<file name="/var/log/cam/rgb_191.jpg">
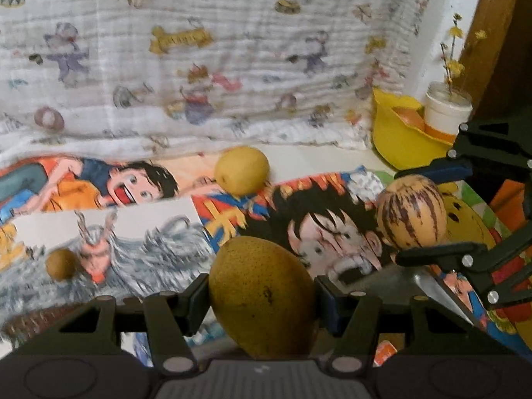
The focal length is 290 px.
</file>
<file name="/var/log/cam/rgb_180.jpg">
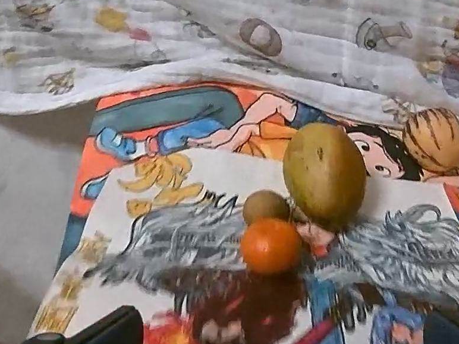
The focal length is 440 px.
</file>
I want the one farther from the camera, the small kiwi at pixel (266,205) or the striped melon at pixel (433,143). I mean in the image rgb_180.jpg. The striped melon
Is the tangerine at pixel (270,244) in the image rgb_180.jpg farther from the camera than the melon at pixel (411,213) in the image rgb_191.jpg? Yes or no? Yes
